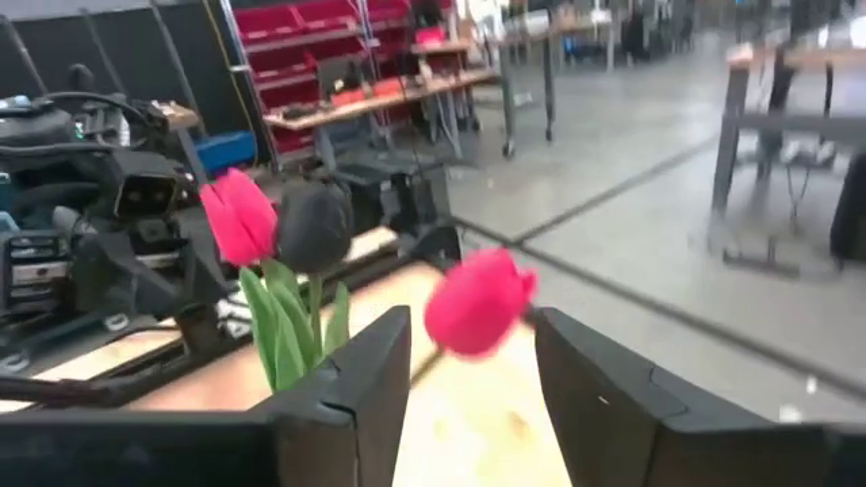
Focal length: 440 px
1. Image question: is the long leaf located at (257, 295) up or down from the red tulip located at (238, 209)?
Down
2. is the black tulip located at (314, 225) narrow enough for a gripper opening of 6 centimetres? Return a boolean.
True
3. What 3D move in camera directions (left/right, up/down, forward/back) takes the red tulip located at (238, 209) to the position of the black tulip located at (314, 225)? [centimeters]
Right by 4.3 centimetres, down by 0.9 centimetres and back by 2.3 centimetres
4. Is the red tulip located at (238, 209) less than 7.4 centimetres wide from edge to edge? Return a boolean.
True
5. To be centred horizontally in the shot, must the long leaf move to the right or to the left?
Right
